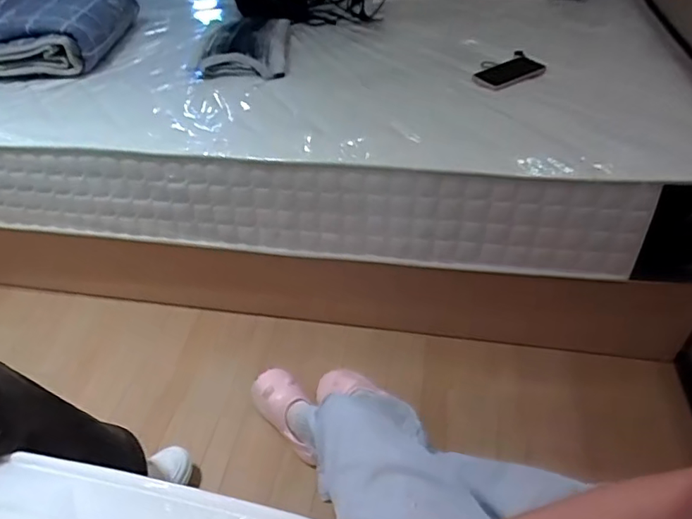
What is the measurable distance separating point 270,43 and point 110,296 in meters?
0.772

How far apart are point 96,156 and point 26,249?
47.4 cm

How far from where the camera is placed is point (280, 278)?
4.262 feet

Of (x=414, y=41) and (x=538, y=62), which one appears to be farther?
(x=414, y=41)

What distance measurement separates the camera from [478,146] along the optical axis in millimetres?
1039

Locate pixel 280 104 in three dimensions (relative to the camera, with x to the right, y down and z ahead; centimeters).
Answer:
(-14.7, -34.3, 118.6)

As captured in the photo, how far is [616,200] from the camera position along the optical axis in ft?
3.196

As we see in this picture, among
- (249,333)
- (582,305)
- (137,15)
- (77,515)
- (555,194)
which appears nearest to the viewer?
(77,515)

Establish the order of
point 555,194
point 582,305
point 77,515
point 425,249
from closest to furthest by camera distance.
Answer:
point 77,515 < point 555,194 < point 425,249 < point 582,305

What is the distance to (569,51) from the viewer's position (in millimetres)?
1259

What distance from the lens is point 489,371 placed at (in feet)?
4.189

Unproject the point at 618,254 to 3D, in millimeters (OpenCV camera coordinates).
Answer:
(515, -7, 1045)

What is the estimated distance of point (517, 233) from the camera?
3.414 ft

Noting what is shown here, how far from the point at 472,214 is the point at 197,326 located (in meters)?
0.736

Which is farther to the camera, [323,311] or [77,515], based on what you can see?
[323,311]

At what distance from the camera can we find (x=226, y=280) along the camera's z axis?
1.325m

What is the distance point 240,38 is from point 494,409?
1.076m

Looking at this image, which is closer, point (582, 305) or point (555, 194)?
point (555, 194)

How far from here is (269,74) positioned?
1.246 meters

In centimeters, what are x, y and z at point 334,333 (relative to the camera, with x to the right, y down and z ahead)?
(-3.0, 18.4, 131.8)

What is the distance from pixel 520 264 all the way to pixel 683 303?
38.0 centimetres

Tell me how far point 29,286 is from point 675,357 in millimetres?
1615

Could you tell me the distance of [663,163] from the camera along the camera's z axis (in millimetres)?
942
